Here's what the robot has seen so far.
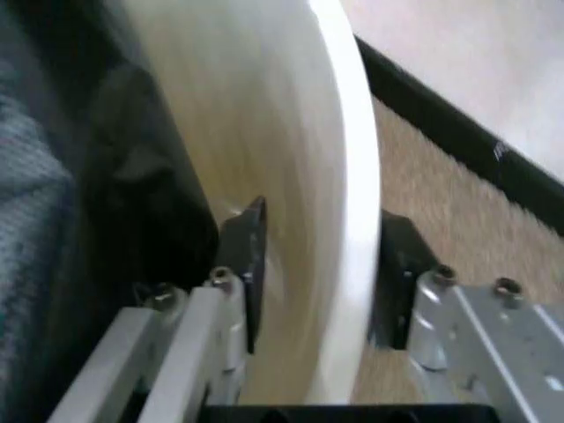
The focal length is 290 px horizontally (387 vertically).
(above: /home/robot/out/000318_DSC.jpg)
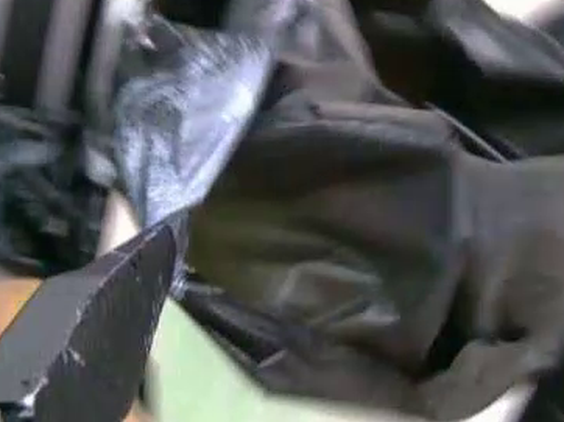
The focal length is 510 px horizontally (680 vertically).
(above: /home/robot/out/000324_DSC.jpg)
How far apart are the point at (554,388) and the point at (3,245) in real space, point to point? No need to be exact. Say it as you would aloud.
Ninety-nine centimetres
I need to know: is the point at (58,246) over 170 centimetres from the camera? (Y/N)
N
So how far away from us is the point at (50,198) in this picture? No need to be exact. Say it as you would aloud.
One hundred six centimetres
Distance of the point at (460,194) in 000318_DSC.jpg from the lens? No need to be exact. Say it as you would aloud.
Forty-one centimetres
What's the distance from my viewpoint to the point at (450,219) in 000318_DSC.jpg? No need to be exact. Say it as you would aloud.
Forty centimetres
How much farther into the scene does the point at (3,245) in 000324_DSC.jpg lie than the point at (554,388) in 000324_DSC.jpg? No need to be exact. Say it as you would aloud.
Sixty-five centimetres
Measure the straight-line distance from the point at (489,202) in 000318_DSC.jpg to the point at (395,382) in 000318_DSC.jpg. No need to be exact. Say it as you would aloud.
Twenty-three centimetres
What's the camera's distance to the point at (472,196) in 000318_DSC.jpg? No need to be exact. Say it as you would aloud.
Forty centimetres
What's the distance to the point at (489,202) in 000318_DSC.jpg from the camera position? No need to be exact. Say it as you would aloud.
Forty centimetres
